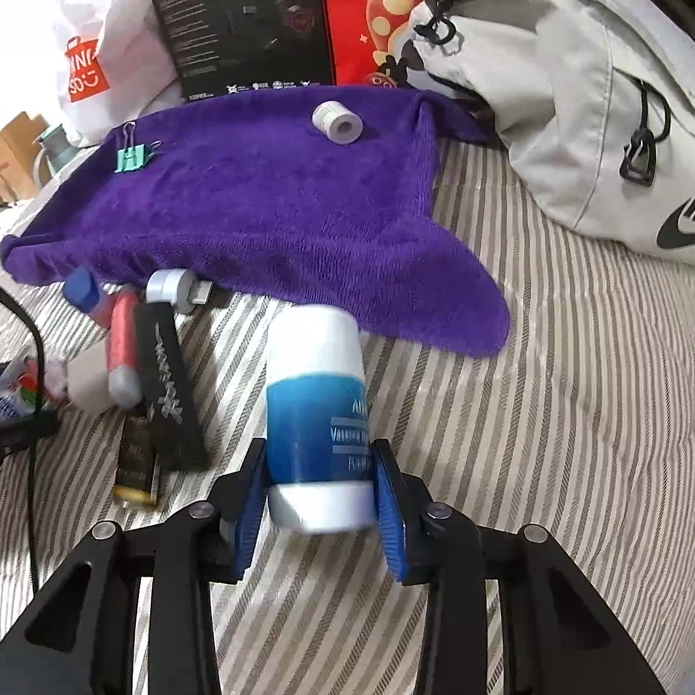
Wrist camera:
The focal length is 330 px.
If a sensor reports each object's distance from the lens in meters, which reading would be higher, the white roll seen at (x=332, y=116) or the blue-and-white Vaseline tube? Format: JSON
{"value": "the white roll"}
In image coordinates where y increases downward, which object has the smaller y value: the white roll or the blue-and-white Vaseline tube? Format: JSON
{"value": "the white roll"}
